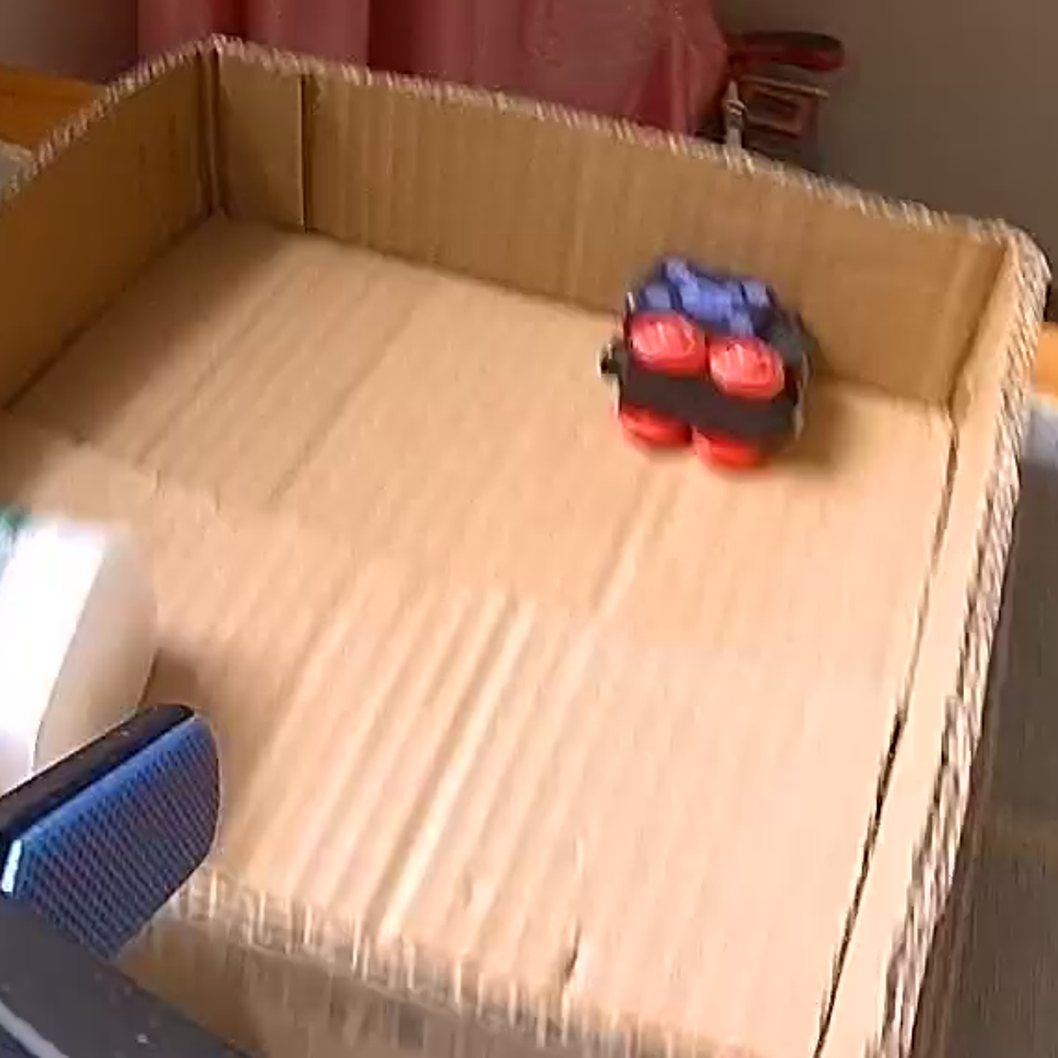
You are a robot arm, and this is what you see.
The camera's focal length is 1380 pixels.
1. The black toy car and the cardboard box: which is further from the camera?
The black toy car.
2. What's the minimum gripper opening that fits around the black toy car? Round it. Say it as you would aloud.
Five centimetres.
